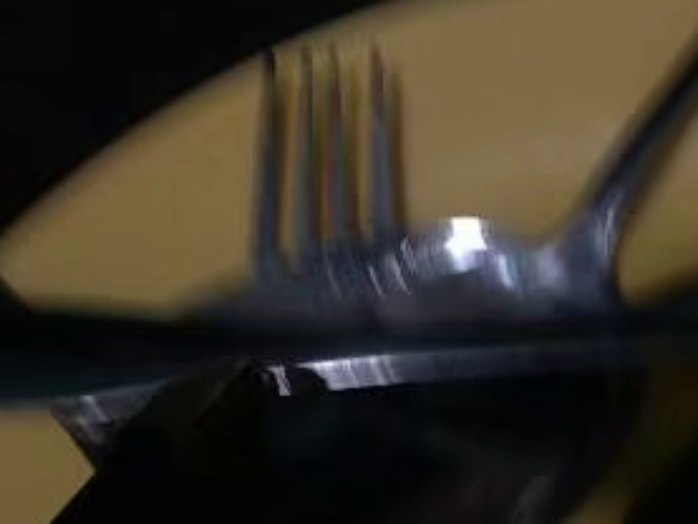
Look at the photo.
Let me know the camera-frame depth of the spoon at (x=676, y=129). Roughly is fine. approx. 6 inches
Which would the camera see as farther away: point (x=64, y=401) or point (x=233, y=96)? point (x=233, y=96)
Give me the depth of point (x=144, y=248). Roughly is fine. approx. 6 inches
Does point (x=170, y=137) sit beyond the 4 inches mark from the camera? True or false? true
